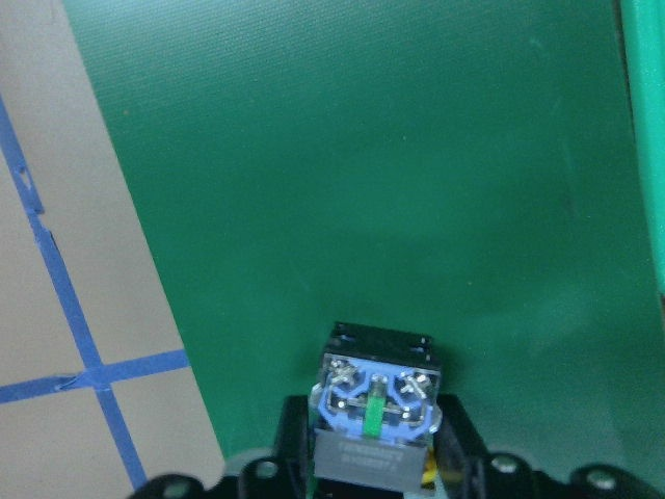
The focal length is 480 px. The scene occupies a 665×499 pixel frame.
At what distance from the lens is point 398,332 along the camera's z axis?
6.10 inches

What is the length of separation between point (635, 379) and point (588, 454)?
0.096 ft

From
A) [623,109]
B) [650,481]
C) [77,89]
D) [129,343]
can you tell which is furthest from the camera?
[129,343]

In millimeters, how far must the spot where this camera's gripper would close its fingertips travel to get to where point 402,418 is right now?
26

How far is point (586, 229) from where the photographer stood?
142 mm

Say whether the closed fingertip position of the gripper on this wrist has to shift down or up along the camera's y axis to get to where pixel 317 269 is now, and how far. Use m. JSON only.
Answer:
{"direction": "up", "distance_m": 0.051}

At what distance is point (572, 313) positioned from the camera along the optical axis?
14.8cm

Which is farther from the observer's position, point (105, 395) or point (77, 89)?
point (105, 395)

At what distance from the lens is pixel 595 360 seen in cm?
15.0

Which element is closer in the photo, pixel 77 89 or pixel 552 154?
pixel 552 154

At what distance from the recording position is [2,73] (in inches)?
8.88

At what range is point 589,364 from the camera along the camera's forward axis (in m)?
0.15

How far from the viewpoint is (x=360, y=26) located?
13.8 centimetres

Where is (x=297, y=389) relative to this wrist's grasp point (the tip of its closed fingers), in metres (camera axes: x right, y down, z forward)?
(-0.024, -0.010, 0.003)

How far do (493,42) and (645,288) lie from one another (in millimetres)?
85

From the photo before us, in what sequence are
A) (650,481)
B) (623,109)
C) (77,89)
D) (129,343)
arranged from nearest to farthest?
(623,109)
(650,481)
(77,89)
(129,343)

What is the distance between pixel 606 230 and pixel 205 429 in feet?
0.69

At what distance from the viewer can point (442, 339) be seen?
0.15 metres

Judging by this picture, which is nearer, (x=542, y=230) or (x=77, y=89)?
(x=542, y=230)

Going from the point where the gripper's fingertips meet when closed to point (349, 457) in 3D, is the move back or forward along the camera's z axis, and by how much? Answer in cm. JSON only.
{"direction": "back", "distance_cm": 4.6}

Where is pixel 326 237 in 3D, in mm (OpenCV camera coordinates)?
(-2, -4, 152)

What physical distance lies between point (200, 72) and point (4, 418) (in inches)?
9.40

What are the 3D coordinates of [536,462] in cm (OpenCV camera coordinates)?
(6.7, 7.0, 15.9)

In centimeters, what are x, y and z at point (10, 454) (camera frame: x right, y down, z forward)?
(-18.4, 11.7, 27.2)

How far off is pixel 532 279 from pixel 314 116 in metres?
0.08

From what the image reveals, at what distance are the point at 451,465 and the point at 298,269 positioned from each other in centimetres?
7.1

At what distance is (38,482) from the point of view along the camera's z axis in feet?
0.90
